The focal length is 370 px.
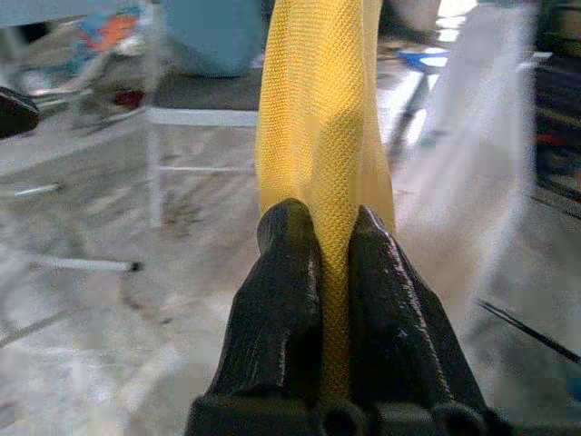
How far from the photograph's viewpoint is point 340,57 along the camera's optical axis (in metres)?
0.07

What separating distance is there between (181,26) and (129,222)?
0.59 metres

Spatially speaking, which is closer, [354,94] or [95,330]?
[354,94]

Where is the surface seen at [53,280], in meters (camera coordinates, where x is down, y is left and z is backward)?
(0.170, 0.622, -0.957)

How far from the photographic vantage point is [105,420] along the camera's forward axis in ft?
2.50

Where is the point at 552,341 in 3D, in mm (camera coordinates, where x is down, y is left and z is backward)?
(327, -682, -953)

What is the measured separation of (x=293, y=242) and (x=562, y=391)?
1077 millimetres

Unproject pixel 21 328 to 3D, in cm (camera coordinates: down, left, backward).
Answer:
(26.6, 63.4, -86.2)

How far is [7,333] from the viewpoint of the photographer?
0.85 metres

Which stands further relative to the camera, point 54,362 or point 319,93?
point 54,362

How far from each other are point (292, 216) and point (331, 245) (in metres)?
0.01

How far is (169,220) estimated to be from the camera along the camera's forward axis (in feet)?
3.79

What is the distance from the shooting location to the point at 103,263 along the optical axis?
939 millimetres

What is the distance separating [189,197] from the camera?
123.9 cm

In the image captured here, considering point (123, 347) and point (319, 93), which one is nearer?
point (319, 93)

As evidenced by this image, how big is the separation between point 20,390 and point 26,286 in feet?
0.87

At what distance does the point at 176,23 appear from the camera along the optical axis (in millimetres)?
974

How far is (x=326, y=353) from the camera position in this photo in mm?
67

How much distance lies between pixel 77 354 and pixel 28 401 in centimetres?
11.5

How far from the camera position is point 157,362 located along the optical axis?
83.7 cm

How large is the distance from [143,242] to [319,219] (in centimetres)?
110.1
